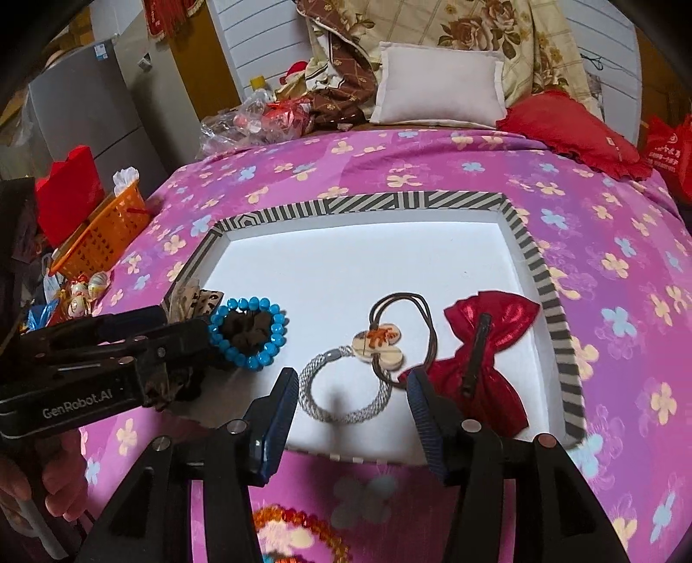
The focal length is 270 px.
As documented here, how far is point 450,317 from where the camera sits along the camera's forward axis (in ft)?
0.590

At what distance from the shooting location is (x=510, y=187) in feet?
0.938

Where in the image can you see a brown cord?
(378, 348)

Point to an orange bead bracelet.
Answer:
[299,537]

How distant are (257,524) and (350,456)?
0.078 metres

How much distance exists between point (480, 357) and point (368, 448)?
8.6 centimetres

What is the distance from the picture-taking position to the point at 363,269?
0.768 ft

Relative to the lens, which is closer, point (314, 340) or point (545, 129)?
point (314, 340)

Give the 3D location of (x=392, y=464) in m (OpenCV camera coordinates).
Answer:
(0.025, 0.091, 0.135)

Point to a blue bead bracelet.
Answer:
[248, 331]

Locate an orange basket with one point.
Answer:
(101, 231)

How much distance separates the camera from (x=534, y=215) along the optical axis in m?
0.242

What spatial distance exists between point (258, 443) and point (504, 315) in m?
0.159

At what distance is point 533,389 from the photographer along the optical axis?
0.451 feet

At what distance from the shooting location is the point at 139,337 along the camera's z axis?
0.328 ft

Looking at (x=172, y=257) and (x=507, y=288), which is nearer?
(x=507, y=288)

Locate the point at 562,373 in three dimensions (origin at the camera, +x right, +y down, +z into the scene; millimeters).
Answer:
(127, 39, 117)

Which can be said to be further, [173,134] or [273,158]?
[173,134]

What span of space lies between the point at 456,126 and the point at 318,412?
780 millimetres

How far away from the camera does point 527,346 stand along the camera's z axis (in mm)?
156

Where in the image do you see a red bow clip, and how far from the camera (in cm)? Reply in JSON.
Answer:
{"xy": [484, 359], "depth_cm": 14.6}

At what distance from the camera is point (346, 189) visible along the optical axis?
1.133 ft

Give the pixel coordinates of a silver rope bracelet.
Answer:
(346, 392)
